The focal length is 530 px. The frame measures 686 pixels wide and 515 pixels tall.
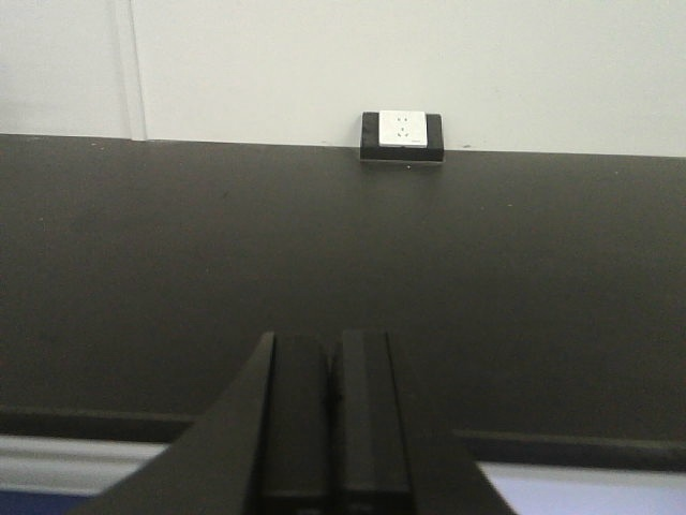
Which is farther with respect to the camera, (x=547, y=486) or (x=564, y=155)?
(x=564, y=155)

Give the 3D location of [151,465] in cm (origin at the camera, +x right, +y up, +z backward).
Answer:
(-2.5, -3.1, -7.4)

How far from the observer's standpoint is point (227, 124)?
1012 mm

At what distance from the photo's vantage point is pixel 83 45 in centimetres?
95.5

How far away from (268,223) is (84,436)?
13.51 inches

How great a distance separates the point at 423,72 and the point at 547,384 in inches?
27.27

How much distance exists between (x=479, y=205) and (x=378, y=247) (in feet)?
0.678

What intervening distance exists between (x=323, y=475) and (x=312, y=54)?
0.945 metres

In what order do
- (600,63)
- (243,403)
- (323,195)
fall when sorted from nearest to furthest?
(243,403) → (323,195) → (600,63)

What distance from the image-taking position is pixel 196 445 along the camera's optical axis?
0.079 m

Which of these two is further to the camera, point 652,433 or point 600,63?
point 600,63

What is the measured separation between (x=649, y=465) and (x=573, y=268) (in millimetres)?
251

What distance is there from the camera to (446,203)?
73.7 centimetres

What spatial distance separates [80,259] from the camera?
556 millimetres

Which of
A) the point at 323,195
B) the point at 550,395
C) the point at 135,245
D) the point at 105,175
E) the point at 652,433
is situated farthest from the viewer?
the point at 105,175

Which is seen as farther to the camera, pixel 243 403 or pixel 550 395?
pixel 550 395

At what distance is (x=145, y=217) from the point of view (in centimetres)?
66.6

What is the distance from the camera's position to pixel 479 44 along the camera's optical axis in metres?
0.927

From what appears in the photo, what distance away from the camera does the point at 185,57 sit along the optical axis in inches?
37.77

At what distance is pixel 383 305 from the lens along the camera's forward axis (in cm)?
48.4

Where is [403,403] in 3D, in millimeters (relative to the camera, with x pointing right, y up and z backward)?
(12, -28, -91)

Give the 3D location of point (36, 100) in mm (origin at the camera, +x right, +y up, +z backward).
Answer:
(-551, 256, -1001)

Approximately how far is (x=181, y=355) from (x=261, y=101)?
675mm
